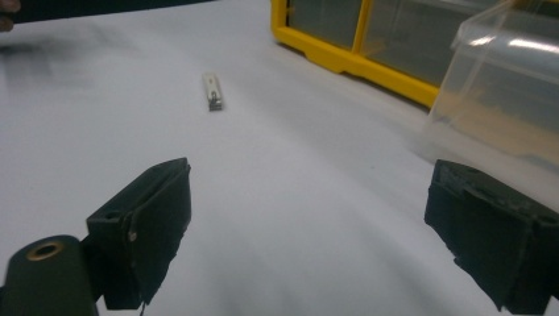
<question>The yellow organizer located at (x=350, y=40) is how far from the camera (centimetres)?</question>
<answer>Close to 32.3 cm.</answer>
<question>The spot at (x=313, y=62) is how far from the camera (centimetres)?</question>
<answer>Close to 36.0 cm.</answer>
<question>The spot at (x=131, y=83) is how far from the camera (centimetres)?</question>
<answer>Close to 30.1 cm.</answer>
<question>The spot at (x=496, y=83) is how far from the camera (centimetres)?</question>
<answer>Close to 16.1 cm.</answer>
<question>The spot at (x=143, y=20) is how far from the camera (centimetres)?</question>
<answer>Close to 46.5 cm.</answer>
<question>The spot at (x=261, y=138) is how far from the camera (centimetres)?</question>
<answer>Close to 23.8 cm.</answer>
